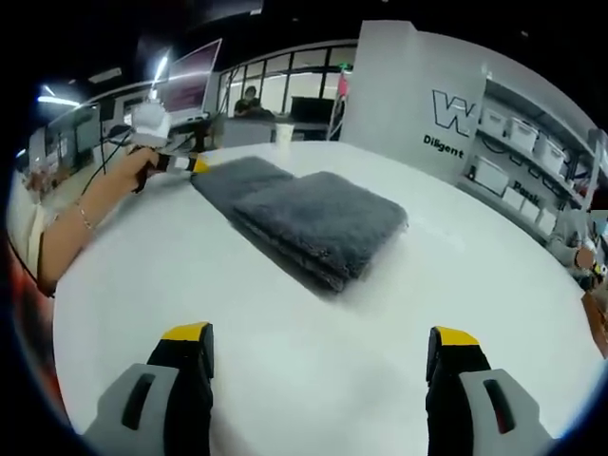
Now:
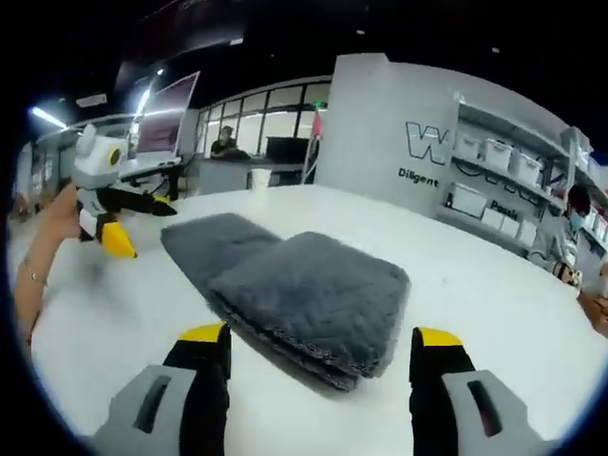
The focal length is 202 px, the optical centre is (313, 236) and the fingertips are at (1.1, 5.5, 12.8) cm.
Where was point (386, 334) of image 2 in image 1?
[376, 247]
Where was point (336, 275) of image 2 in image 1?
[341, 202]
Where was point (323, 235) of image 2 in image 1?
[336, 175]
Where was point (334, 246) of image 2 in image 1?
[345, 184]
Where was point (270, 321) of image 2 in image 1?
[281, 228]
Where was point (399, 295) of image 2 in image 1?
[394, 225]
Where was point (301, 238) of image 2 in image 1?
[316, 176]
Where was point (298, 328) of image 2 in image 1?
[302, 231]
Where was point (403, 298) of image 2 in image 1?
[397, 228]
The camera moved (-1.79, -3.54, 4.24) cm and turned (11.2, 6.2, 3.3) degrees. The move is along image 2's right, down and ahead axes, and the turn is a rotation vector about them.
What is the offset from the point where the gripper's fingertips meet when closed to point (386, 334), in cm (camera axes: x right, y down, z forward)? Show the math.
Match in image 1: (376, 247)
Lens distortion: too large to triangulate
Estimated depth ≈ 13.8 cm
Right of the camera ≈ 5.8 cm
Down from the camera ≈ 7.7 cm
Offset = (right, down, depth) - fingertips = (5.8, 7.7, 13.8) - (1.1, 5.5, 12.8) = (4.7, 2.2, 1.0) cm
Would closing now pinch that exact spot? no
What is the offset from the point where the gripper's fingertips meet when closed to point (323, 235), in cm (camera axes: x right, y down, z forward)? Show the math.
Match in image 1: (336, 175)
Lens distortion: too large to triangulate
Estimated depth ≈ 27.5 cm
Right of the camera = (x - centre x) * depth / focal length = (323 - 313) * 27.5 / 202 = 1.4 cm
Down from the camera = (y - centre y) * depth / focal length = (235 - 236) * 27.5 / 202 = -0.1 cm
Offset = (right, down, depth) - fingertips = (1.4, -0.1, 27.5) - (1.1, 5.5, 12.8) = (0.3, -5.6, 14.7) cm
Would closing now pinch that exact spot? no
